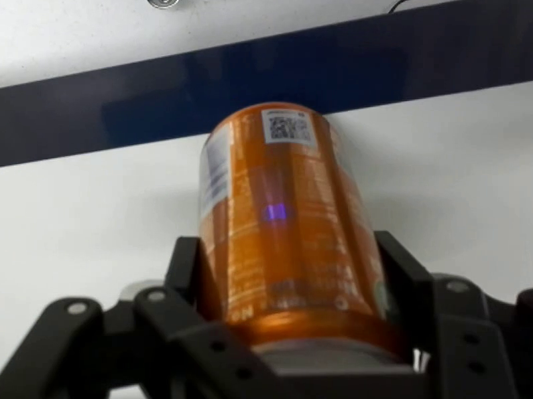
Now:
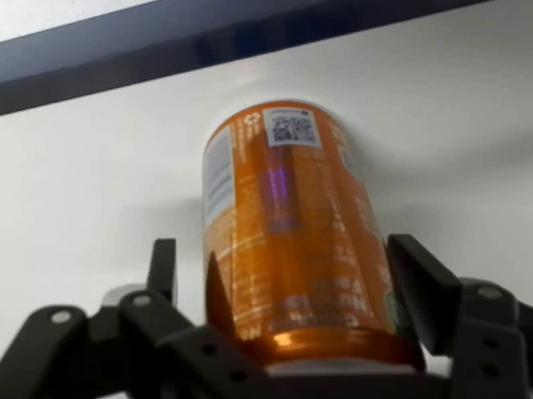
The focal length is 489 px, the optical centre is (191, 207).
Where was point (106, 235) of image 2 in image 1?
[90, 267]
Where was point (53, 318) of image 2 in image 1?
on the gripper
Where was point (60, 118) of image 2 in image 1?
[56, 175]
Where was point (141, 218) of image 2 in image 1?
[121, 255]
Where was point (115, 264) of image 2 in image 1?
[98, 290]
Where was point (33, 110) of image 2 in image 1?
[33, 168]
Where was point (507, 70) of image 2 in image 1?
[424, 155]
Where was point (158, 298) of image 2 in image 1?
on the gripper
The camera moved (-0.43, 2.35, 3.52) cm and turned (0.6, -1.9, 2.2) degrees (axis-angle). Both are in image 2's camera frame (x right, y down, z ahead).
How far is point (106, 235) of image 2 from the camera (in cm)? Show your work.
Match in image 1: (90, 267)
Lens distortion: small
Without the rotation = (90, 267) rotated by (-0.6, 1.9, -2.2) degrees = (109, 275)
Parallax in y = 275 - 235 = 40 px
Pixels from centre = 275 - 207 = 68 px
Depth = (focal length * move down - pixels from centre * move ahead) / parallax = (489 * 2.35 - 68 * 3.52) / 40 = (1149.15 - 239.36) / 40 = 909.79 / 40 = 22.7 cm
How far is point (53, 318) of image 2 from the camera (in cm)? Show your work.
Match in image 1: it moves with the camera, so can't triangulate
Depth ≈ 11.2 cm
